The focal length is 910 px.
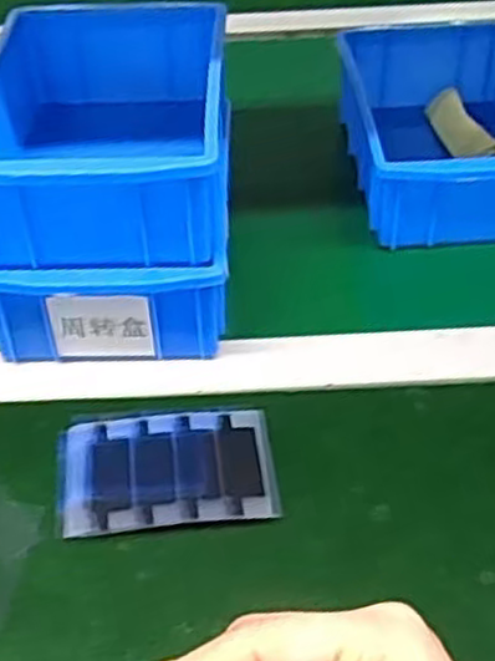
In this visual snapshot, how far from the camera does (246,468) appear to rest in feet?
1.43

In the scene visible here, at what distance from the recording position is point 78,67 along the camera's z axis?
594 mm

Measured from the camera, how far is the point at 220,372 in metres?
0.50

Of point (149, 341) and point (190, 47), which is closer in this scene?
point (149, 341)

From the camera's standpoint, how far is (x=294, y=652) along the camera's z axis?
0.791 feet

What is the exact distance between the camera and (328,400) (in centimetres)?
48.2

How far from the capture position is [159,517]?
1.362 ft

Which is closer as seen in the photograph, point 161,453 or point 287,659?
point 287,659

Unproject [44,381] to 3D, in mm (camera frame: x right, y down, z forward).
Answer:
(-112, 29, 497)

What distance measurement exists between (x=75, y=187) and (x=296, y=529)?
192 mm

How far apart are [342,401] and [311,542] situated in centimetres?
9.1

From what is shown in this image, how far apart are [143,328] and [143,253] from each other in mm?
47

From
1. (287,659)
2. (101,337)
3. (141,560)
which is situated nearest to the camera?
(287,659)

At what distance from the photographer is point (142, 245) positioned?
0.46 m

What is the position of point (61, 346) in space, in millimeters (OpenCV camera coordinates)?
(-103, 9, 502)

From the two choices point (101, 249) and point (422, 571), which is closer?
point (422, 571)

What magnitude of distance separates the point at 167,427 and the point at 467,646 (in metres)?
0.18

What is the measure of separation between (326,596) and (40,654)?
0.12 m

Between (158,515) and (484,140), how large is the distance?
38.0 centimetres

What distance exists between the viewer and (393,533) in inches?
16.42

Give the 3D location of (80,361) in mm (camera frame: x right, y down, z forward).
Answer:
(-94, 18, 508)

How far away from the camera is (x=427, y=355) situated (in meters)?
0.50

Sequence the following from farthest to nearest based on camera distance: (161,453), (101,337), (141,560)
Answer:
(101,337)
(161,453)
(141,560)
